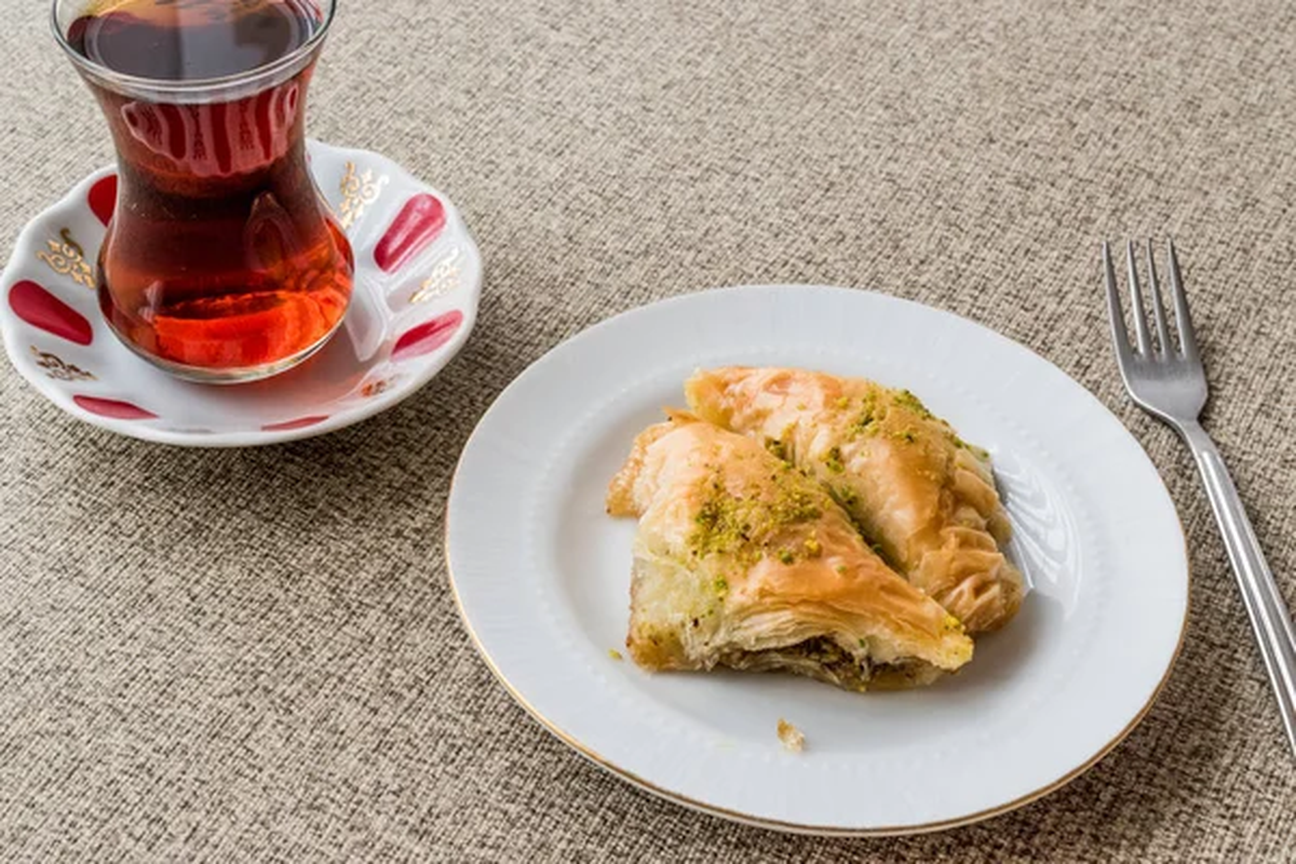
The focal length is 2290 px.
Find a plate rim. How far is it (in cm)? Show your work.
Position in the image: (774, 821)
Opposite edges: (450, 510), (1163, 692)
Span in pixels = sqrt((1163 - 450)^2 + (692 - 510)^2) = 736 px
Real span ≈ 15.9 cm
Distance from the camera = focal length * real span / span in pixels = 2290 * 15.9 / 736 = 49.5 cm
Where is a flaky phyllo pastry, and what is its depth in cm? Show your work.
Position in the image: (763, 571)
Opposite edges: (616, 480), (936, 675)
Span in pixels = sqrt((936 - 616)^2 + (675 - 480)^2) = 375 px
Real span ≈ 8.7 cm
Distance from the camera = focal length * real span / span in pixels = 2290 * 8.7 / 375 = 53.1 cm
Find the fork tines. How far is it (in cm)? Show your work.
Position in the image: (1143, 312)
Opposite edges: (1126, 243), (1167, 357)
Span in pixels = sqrt((1167 - 1126)^2 + (357 - 243)^2) = 121 px
Real span ≈ 3.4 cm
Distance from the camera = focal length * real span / span in pixels = 2290 * 3.4 / 121 = 64.3 cm
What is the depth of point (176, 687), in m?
0.543
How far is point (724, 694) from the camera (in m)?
0.529
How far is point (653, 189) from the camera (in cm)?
70.5
